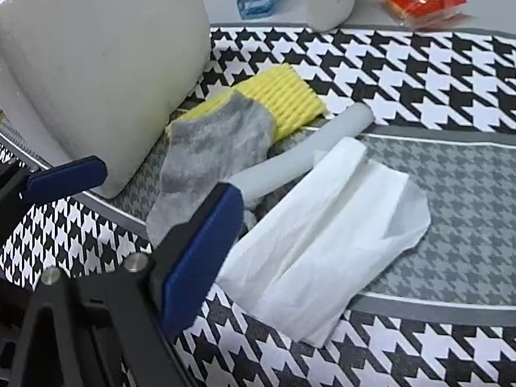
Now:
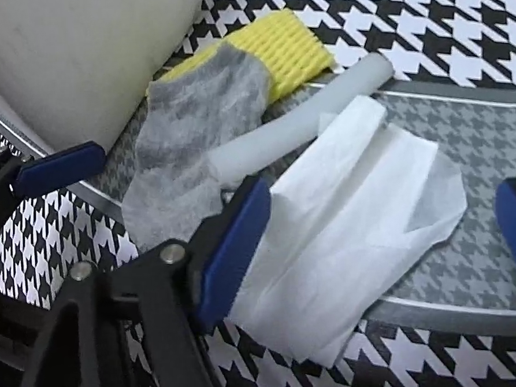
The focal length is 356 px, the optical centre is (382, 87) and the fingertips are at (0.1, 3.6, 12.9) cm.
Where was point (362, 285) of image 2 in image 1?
[346, 280]
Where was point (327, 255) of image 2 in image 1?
[320, 257]
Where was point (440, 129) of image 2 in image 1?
[411, 163]
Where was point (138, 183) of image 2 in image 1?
[161, 204]
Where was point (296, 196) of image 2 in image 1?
[295, 213]
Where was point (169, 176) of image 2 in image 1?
[188, 199]
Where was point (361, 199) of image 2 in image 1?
[346, 216]
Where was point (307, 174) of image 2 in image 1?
[303, 197]
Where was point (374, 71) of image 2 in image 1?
[359, 117]
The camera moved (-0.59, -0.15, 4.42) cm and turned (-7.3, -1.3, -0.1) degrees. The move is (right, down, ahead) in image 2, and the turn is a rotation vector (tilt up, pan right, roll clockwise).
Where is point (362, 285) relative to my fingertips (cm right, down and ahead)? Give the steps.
Same point in image 1: (346, 280)
Lens distortion: large, but it has little effect on this depth
Without the rotation = (346, 280) rotated by (7.3, 1.3, 0.1) degrees = (356, 224)
Shift in y = 224 - 285 = -61 px
Pixels from centre = 224 - 87 = 137 px
Depth = (focal length × move down - pixels from centre × move ahead) / shift = (356 × (-0.15) - 137 × 4.42) / (-61) = (-53.4 - 605.54) / (-61) = -658.94 / (-61) = 10.8 cm
Right of the camera ≈ -0.7 cm
Down from the camera ≈ 6.8 cm
From the fingertips = (right, down, depth) - fingertips = (-0.7, 6.8, 10.8) - (0.1, 3.6, 12.9) = (-0.8, 3.2, -2.1) cm
Between the fingers? no
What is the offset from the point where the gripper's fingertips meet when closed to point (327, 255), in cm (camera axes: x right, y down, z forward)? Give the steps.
Same point in image 1: (320, 257)
Lens distortion: large, but it has little effect on this depth
Without the rotation = (320, 257) rotated by (7.3, 1.3, 0.1) degrees = (331, 204)
Shift in y = 204 - 255 = -51 px
Pixels from centre = 204 - 87 = 117 px
Depth = (focal length × move down - pixels from centre × move ahead) / shift = (356 × (-0.15) - 117 × 4.42) / (-51) = (-53.4 - 517.14) / (-51) = -570.54 / (-51) = 11.2 cm
Right of the camera ≈ -1.9 cm
Down from the camera ≈ 5.8 cm
From the fingertips = (right, down, depth) - fingertips = (-1.9, 5.8, 11.2) - (0.1, 3.6, 12.9) = (-2.0, 2.2, -1.7) cm
Between the fingers? maybe
